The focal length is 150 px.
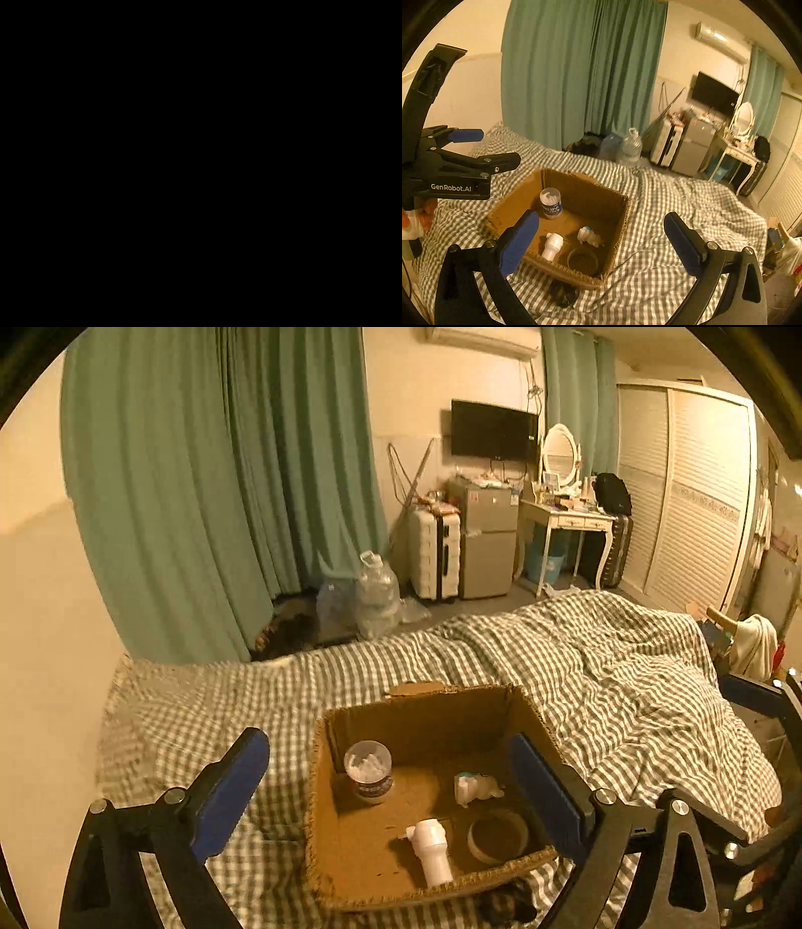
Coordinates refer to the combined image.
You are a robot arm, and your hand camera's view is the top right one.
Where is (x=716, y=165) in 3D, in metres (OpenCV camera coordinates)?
(1.548, -0.035, 1.655)

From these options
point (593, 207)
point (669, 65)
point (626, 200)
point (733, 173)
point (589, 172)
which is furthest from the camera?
point (733, 173)

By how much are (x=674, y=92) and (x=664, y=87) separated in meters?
0.147

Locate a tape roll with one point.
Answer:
(582,261)

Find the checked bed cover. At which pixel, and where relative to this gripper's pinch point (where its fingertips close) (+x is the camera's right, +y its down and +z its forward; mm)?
[690,204], offset (351, 111, 404)

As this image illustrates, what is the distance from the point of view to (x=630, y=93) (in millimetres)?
1905

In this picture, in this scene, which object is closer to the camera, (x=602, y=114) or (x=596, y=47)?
(x=596, y=47)

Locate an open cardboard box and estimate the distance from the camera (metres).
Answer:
(621,224), 0.309 metres

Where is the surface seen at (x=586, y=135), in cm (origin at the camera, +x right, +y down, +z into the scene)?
(-23.2, -49.1, 232.2)

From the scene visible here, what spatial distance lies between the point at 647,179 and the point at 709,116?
6.171ft

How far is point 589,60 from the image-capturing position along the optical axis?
1.722 metres

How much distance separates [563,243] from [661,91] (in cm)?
208.7

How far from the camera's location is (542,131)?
133.7 centimetres

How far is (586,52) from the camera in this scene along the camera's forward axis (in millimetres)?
1565

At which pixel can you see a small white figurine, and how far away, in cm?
(589,236), 37.2 cm

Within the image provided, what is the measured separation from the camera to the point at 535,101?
1.086 metres

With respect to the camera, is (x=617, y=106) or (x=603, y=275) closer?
(x=603, y=275)

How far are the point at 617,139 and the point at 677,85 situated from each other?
3.711 ft

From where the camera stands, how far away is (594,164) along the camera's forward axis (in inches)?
26.24

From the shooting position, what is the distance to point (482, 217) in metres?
0.322

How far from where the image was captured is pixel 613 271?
32.9 centimetres
